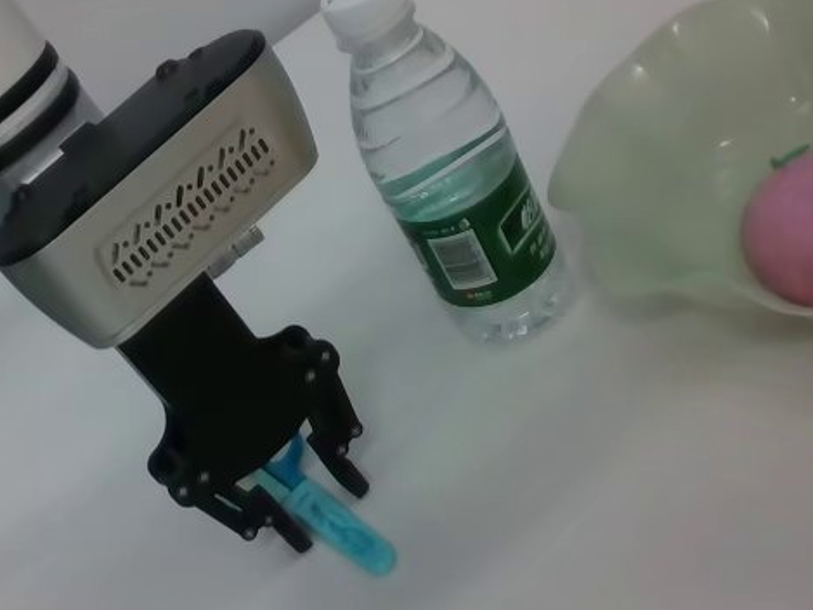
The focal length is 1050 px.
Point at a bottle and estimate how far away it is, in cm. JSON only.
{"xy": [451, 163], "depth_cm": 42.5}
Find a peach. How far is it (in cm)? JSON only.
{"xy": [791, 236], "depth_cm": 38.8}
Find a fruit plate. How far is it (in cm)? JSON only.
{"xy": [661, 156], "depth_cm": 48.3}
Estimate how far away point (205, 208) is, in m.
0.318
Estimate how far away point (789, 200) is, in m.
0.391
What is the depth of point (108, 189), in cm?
30.3
